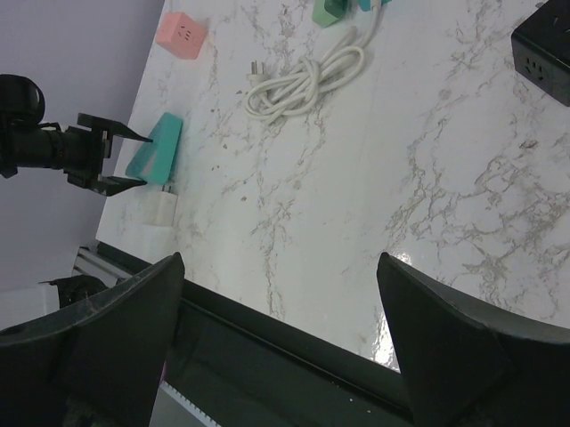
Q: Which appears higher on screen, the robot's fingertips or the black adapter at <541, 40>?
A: The black adapter at <541, 40>
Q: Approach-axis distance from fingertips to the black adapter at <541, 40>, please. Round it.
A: ~19 cm
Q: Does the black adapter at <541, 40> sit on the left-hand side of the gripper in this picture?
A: Nope
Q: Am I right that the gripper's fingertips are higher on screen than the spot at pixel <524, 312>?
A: Yep
